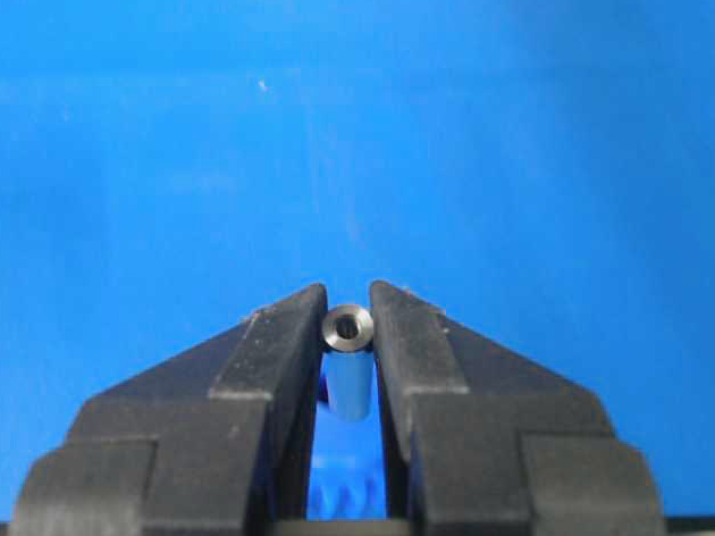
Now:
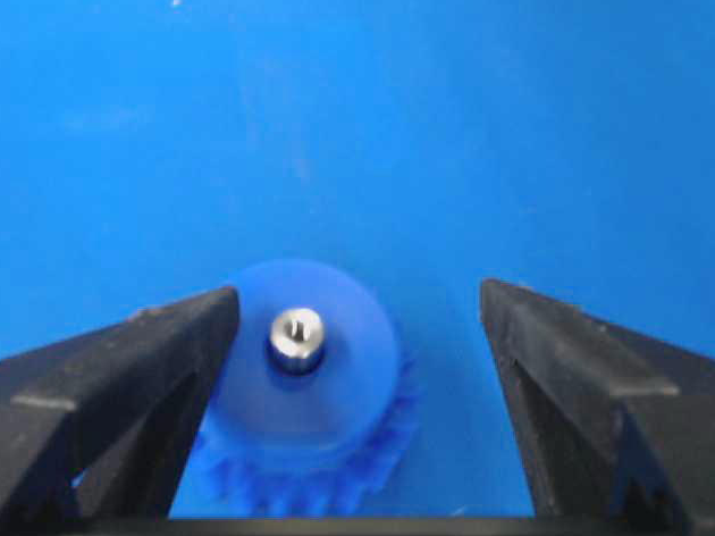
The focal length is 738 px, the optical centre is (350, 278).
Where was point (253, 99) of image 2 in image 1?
[287, 193]
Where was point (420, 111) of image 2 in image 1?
[417, 208]
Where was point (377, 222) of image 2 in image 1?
hidden
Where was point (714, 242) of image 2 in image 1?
[642, 321]
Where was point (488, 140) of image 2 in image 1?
[469, 232]
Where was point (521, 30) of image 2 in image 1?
[501, 142]
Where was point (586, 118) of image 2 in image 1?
[548, 217]
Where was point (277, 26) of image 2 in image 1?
[308, 134]
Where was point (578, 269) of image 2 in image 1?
[532, 339]
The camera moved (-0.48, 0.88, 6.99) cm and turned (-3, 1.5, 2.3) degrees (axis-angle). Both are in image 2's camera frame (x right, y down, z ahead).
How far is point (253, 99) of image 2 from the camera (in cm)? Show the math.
In image 1: (287, 193)
Lens distortion: small
Corrected for the turn = (287, 193) rotated by (3, -1.5, -2.3) degrees = (263, 156)
Disparity in y = 156 - 99 = 57 px
Pixels from centre = 156 - 278 = -122 px
Depth = (focal length * move down - pixels from centre * move ahead) / disparity = (738 * 0.88 - (-122) * 6.99) / 57 = (649.44 - (-852.78)) / 57 = 1502.22 / 57 = 26.4 cm
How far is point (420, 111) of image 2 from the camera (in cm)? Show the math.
In image 1: (417, 208)
Lens distortion: small
Corrected for the turn = (417, 208) rotated by (3, -1.5, -2.3) degrees = (394, 167)
Disparity in y = 167 - 111 = 56 px
Pixels from centre = 167 - 278 = -111 px
Depth = (focal length * move down - pixels from centre * move ahead) / disparity = (738 * 0.88 - (-111) * 6.99) / 56 = (649.44 - (-775.89)) / 56 = 1425.33 / 56 = 25.5 cm
